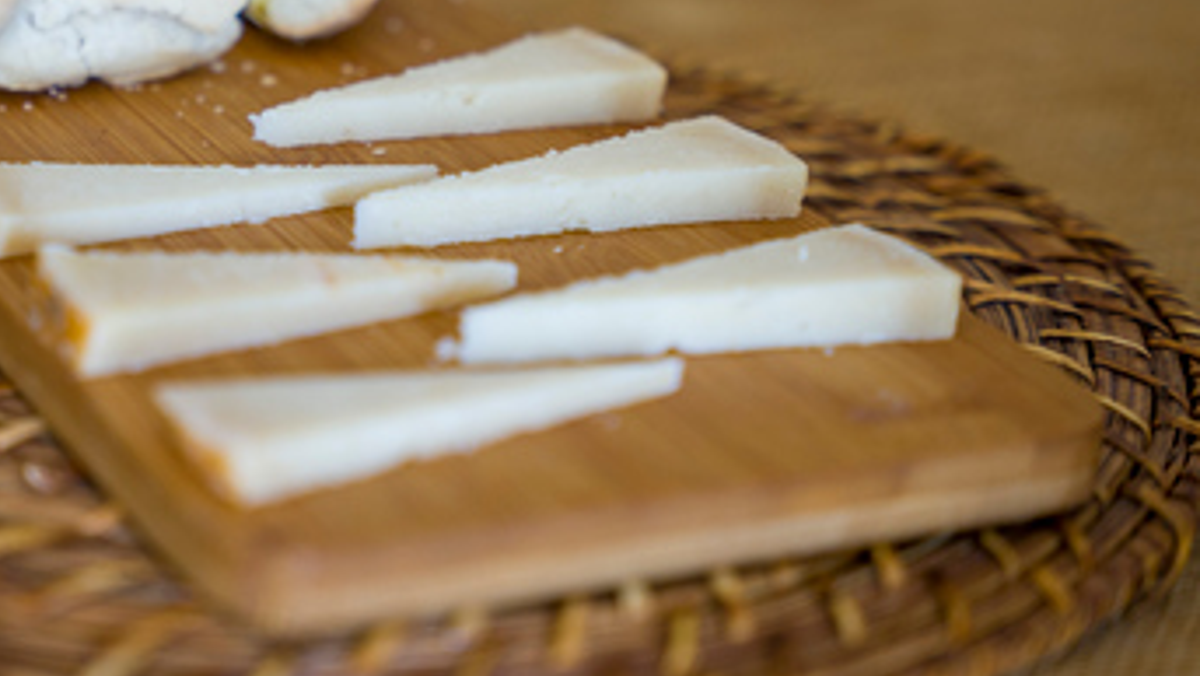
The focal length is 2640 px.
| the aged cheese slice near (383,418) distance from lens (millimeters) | 399 |
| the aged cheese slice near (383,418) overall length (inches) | 3.0 |
